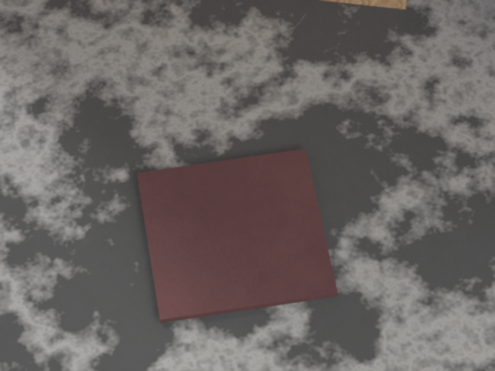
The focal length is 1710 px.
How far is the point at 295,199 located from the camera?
0.738 metres

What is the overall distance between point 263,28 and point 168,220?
4.54 inches

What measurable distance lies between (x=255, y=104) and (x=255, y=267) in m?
0.088

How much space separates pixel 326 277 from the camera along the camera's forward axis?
716mm

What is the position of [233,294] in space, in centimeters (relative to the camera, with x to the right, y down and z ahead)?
(-0.6, 4.5, 71.2)

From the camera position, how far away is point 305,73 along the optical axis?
0.781 metres

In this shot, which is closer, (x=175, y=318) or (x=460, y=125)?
(x=175, y=318)

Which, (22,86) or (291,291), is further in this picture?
(22,86)

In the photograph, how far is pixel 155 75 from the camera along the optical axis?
781 millimetres

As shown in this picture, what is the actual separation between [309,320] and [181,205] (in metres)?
0.078

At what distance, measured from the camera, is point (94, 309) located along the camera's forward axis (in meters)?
0.712

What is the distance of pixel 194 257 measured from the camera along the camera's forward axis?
722 mm

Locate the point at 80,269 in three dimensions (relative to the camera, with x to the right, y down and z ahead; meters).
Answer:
(-0.071, 0.035, 0.723)

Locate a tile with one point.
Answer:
[235,236]

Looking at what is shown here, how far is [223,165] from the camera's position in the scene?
0.749 meters

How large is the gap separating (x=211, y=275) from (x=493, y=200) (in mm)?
127

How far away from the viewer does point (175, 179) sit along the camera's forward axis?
0.745m

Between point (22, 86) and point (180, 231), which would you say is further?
point (22, 86)
